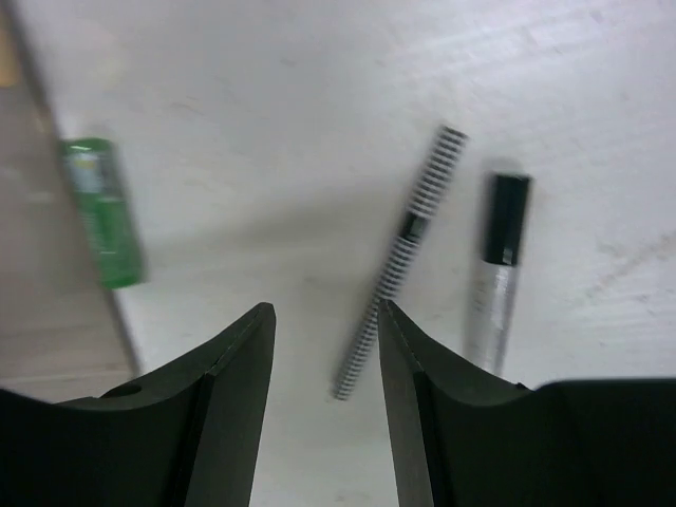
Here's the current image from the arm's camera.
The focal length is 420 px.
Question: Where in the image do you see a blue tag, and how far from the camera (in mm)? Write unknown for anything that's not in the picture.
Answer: unknown

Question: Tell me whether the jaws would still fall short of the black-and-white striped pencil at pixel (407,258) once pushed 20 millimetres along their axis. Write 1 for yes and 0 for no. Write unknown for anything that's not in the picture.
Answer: 1

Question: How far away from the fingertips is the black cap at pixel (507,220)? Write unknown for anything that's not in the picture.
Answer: 75 millimetres.

